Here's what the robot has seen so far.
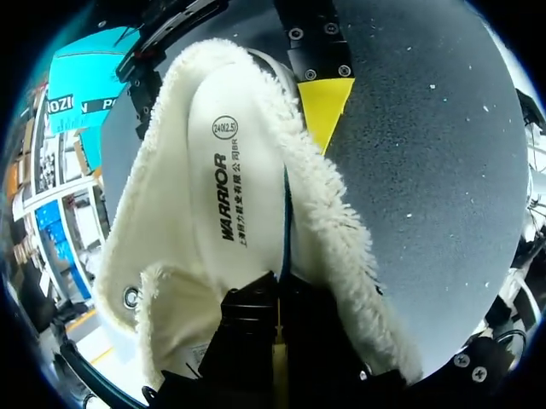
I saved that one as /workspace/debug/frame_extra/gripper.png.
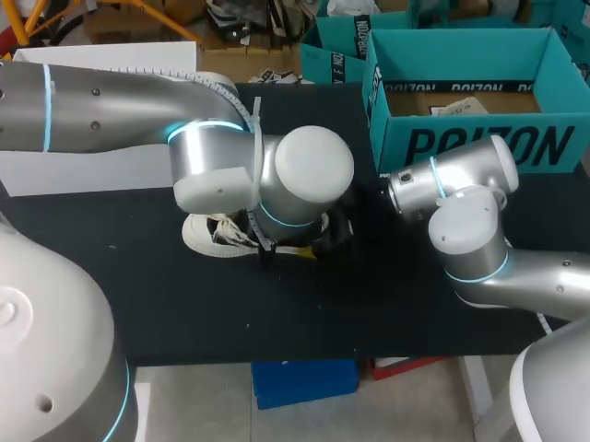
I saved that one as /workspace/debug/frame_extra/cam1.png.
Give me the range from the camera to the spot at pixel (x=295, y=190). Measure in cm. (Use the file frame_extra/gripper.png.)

7.1 cm.

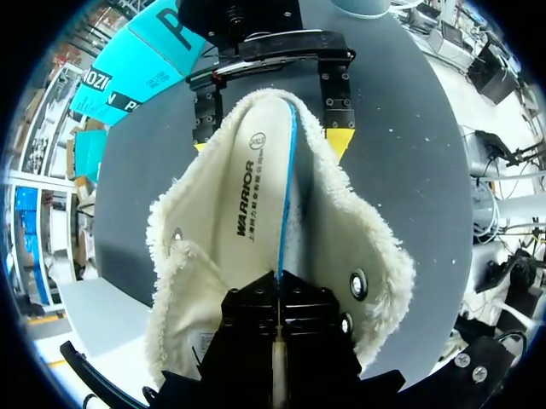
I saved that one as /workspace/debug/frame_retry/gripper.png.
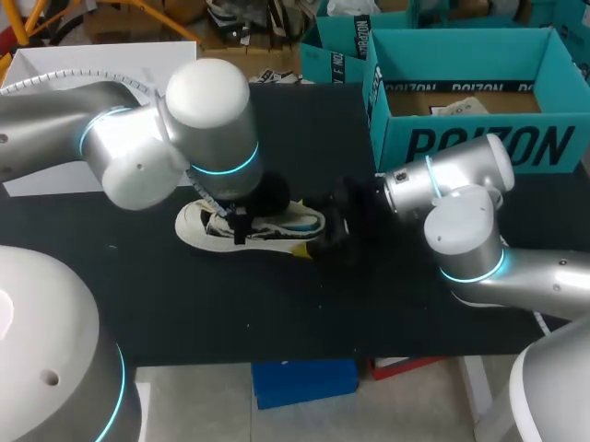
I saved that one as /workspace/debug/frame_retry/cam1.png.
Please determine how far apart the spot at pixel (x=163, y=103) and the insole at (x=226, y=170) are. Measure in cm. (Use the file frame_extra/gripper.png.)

4.8 cm.

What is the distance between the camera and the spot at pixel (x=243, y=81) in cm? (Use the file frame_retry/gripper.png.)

17.0 cm.

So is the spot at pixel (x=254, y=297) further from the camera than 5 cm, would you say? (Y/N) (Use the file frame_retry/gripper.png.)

Y.

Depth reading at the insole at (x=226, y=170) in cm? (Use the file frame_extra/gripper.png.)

8.2 cm.

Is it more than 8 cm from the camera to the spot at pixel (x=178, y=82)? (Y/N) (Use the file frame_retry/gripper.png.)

Y.

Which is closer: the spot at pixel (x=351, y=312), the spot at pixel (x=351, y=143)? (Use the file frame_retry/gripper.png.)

The spot at pixel (x=351, y=312).

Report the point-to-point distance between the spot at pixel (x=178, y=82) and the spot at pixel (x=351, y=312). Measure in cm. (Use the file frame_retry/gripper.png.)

34.1 cm.

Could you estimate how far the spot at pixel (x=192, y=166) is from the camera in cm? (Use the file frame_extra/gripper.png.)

8.7 cm.

